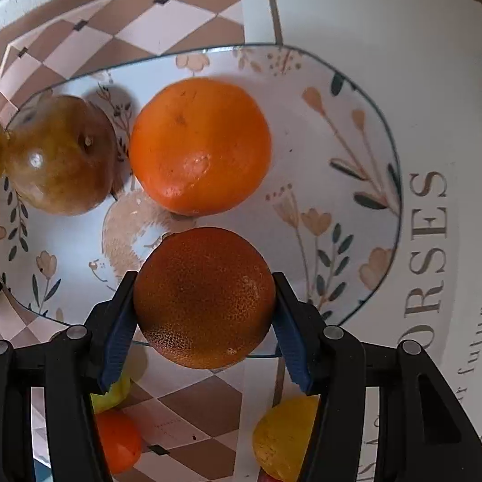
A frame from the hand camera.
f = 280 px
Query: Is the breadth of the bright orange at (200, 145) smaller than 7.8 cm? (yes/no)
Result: Yes
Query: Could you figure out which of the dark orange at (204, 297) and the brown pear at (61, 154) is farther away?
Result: The brown pear
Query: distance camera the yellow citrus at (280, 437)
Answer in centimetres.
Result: 9.9 cm
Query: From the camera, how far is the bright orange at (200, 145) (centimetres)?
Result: 10.1 cm
